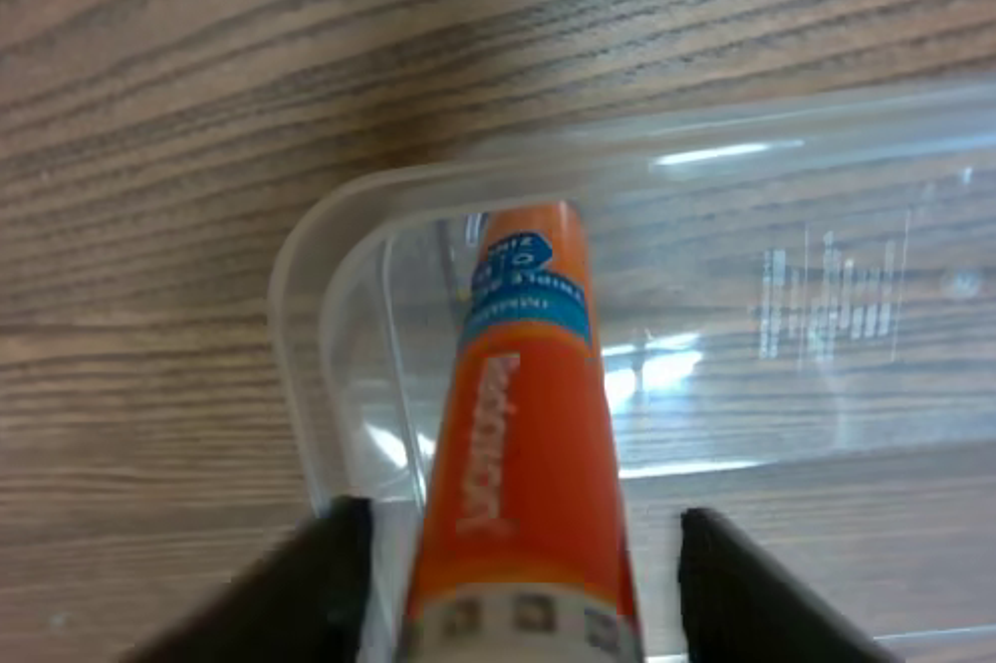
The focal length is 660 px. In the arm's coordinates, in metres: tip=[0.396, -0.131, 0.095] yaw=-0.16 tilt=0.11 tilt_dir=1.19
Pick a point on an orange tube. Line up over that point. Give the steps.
Orange tube: at (521, 404)
Where the gripper would land: (511, 297)
Gap right in the picture ≈ 0.001 m
Gap up in the picture ≈ 0.020 m (as if seen from straight overhead; perspective puts the point's pixel below the landing spot)
Picture right, in the arm's axes = (cos(yaw), sin(yaw)) = (cos(-0.16), sin(-0.16)) = (0.987, -0.159)
Picture up, in the arm's axes = (-sin(yaw), cos(yaw)) = (0.159, 0.987)
Move = gap right · picture right + gap up · picture up = 0.001 · (0.987, -0.159) + 0.020 · (0.159, 0.987) = (0.004, 0.020) m
Target = tip + move = (0.396, -0.131) + (0.004, 0.020) = (0.400, -0.111) m
Distance to move = √(0.004² + 0.020²) = 0.02040 m
Lined up before the move (within 0.02 m)? 0.02040 ≥ 0.02, so no
